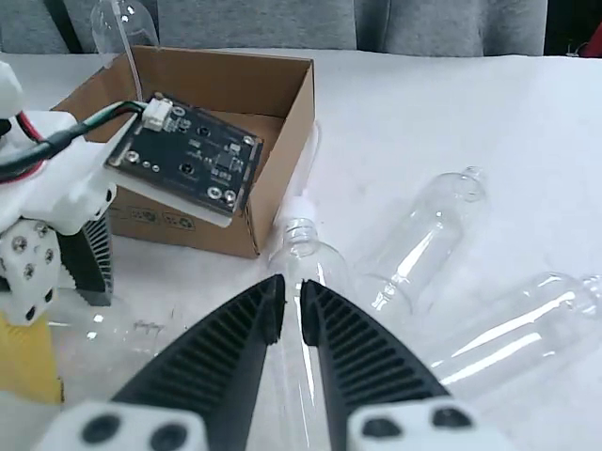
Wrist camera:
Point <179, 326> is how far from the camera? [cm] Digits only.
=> 24.2
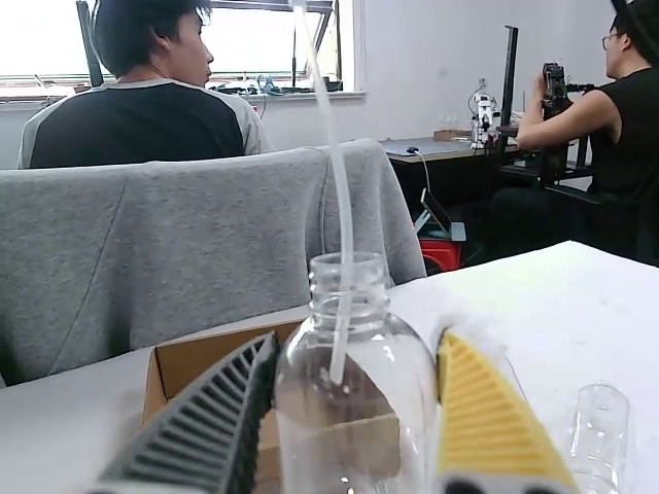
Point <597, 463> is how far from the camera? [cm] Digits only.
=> 31.9
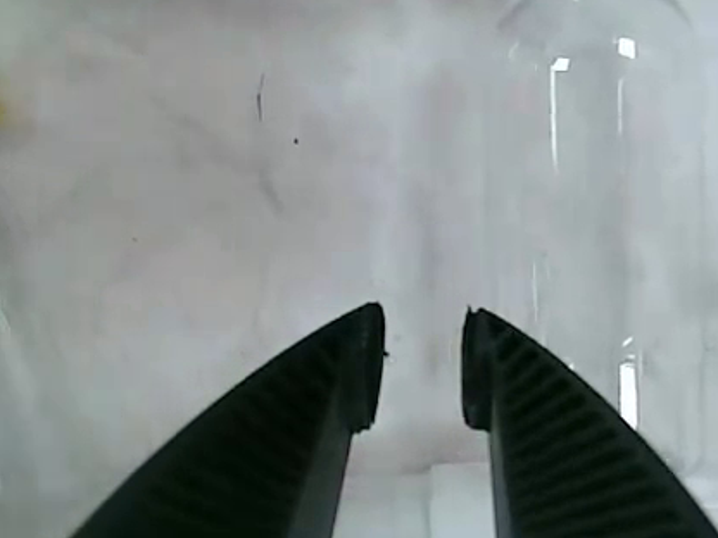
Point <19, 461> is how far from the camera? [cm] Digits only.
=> 20.2
